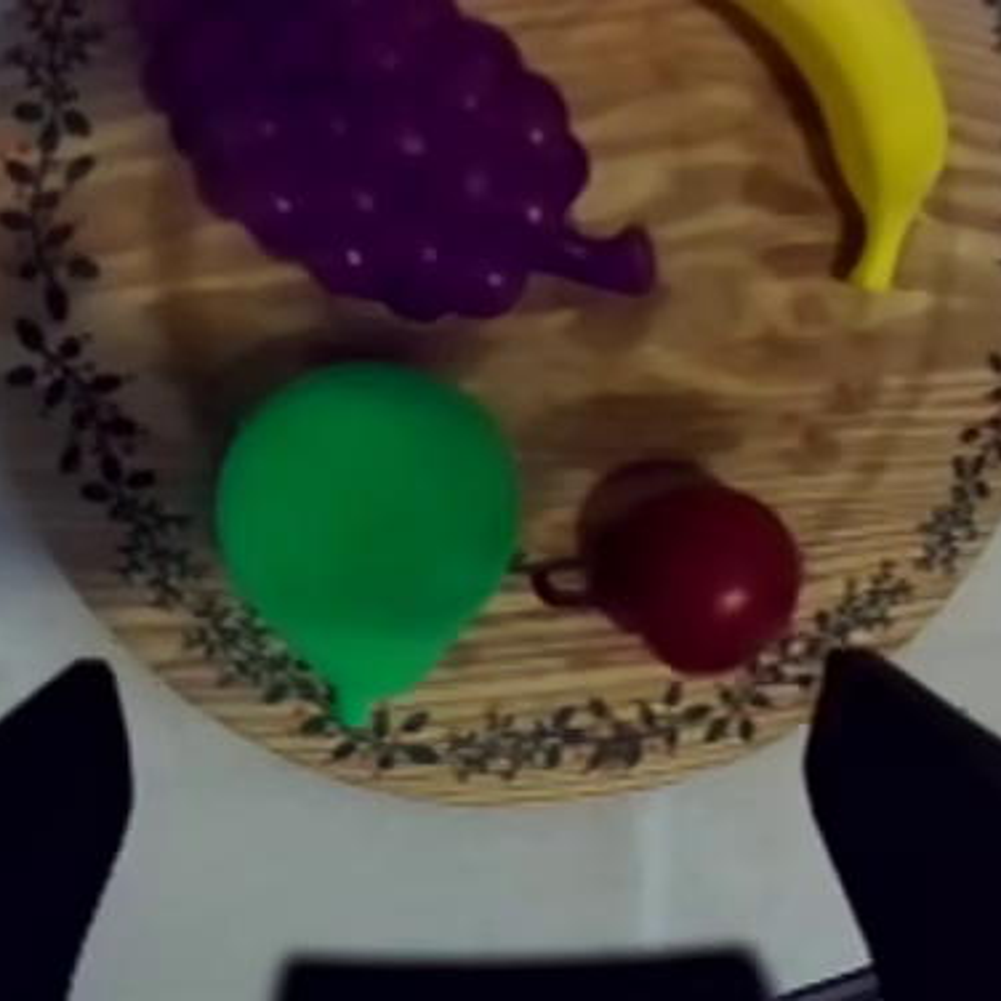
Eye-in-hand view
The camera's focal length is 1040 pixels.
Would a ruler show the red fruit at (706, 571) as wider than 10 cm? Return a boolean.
False
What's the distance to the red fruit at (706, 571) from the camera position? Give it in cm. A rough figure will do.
26 cm
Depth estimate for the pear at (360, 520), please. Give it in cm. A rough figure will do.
23 cm
